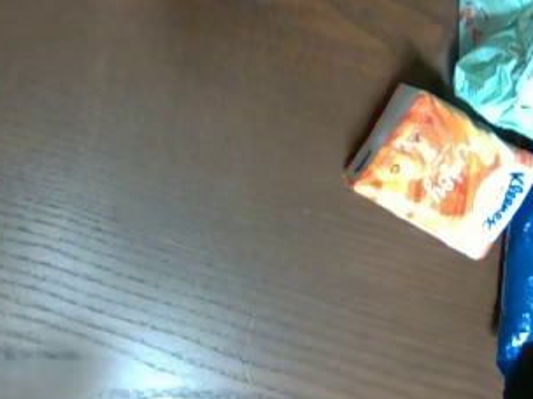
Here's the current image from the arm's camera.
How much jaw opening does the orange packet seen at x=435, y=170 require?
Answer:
5.1cm
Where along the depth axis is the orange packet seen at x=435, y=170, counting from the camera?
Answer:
24.8cm
